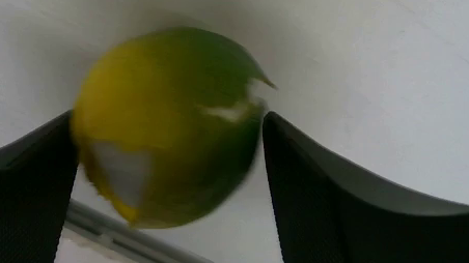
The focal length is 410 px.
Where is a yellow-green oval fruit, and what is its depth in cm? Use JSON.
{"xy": [169, 124], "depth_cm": 10.9}
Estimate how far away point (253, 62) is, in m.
0.155
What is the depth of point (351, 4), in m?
0.144
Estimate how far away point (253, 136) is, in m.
0.123
